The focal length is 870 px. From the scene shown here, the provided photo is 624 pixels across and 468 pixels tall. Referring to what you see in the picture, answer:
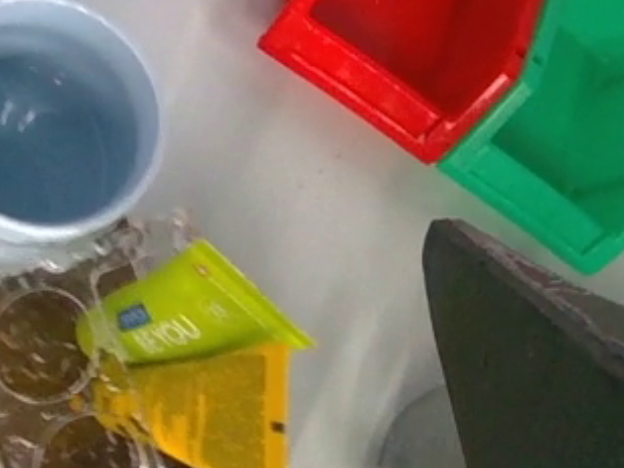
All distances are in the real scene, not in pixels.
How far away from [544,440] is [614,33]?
0.536 meters

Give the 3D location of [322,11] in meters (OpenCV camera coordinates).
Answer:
(0.005, -0.131, 0.506)

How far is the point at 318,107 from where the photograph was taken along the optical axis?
49.9 cm

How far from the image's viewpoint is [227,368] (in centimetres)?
27.3

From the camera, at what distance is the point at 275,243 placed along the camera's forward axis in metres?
0.467

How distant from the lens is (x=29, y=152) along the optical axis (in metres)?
0.381

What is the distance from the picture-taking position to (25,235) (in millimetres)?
285

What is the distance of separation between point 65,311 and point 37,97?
4.54 inches

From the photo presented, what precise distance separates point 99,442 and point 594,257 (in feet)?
1.094

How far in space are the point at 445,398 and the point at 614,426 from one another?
40.0cm

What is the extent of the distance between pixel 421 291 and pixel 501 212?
64 mm

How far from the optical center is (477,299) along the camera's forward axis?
12.8 centimetres

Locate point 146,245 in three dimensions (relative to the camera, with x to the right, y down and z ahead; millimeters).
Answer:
(-62, 4, 320)

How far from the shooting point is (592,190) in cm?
56.0

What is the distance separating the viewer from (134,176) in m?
0.318

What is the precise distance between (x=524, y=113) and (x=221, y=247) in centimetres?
23.8

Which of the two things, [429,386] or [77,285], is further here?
[429,386]

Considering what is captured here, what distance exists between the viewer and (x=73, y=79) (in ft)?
1.145

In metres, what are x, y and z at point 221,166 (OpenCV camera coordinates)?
(-0.049, -0.036, 0.459)

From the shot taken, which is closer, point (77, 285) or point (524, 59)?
point (77, 285)
